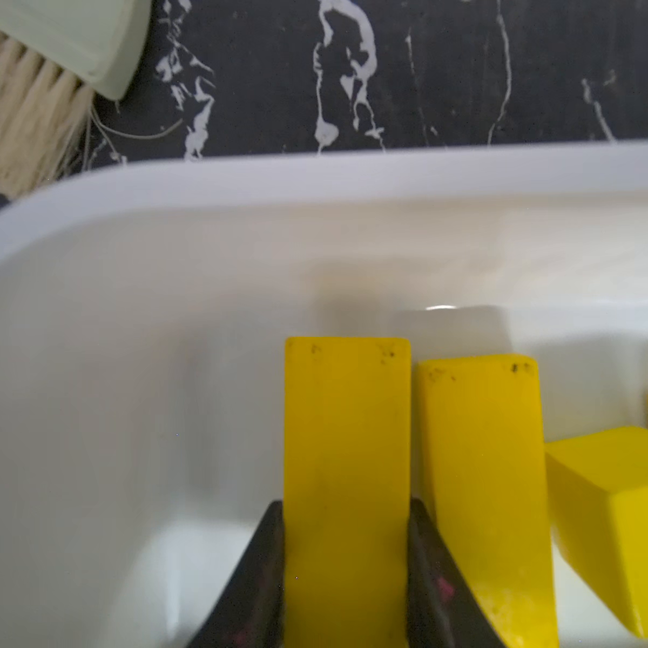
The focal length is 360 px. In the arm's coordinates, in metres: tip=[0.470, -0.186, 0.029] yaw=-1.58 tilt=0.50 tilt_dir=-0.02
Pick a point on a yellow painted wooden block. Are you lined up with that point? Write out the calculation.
Yellow painted wooden block: pixel (349, 376)
Going straight down, the gripper lands at: (347, 521)
Error right in the picture ≈ 0.001 m
Error up in the picture ≈ 0.037 m
Picture right, in the arm's axes = (cos(yaw), sin(yaw)) = (cos(-1.58), sin(-1.58)) = (-0.009, -1.000)
Picture up, in the arm's axes = (-sin(yaw), cos(yaw)) = (1.000, -0.009)
Move = error right × picture right + error up × picture up = 0.001 × (-0.009, -1.000) + 0.037 × (1.000, -0.009) = (0.037, -0.001) m
New position = tip + move = (0.470, -0.186) + (0.037, -0.001) = (0.507, -0.187) m
Distance to move = √(0.037² + (-0.001)²) = 0.037 m
Lined up (within 0.02 m)? 0.037 ≥ 0.02, so no
